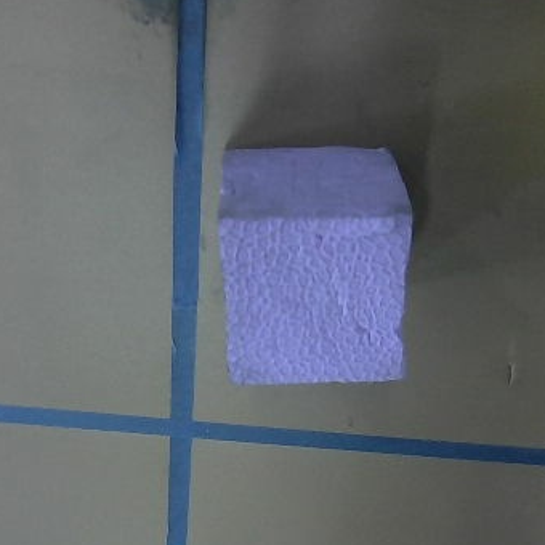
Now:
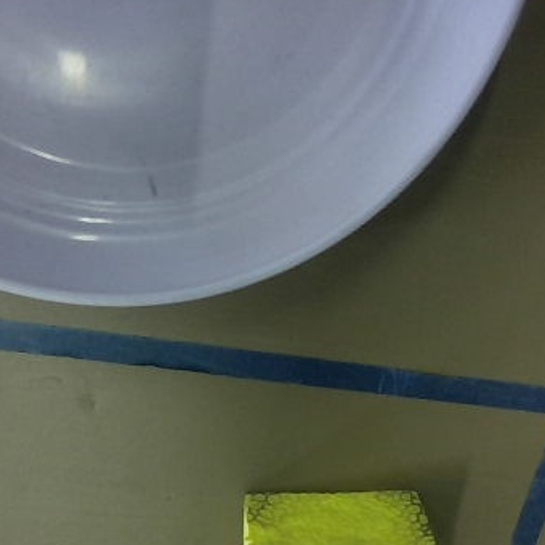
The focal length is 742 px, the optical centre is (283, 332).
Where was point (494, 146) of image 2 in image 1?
out of view
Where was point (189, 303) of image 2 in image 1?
out of view
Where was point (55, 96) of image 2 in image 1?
out of view
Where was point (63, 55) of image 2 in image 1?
out of view
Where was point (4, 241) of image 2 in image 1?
out of view
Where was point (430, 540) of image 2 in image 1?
out of view
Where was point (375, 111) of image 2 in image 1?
out of view
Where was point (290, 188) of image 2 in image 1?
out of view
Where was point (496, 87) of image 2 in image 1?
out of view
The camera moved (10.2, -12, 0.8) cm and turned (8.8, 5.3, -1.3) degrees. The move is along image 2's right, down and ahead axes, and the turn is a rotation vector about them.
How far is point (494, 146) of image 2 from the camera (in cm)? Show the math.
Match in image 1: out of view, so can't triangulate
Depth by eye ≈ 21.0 cm
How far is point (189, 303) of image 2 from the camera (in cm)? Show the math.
Match in image 1: out of view, so can't triangulate
Depth by eye ≈ 22.3 cm
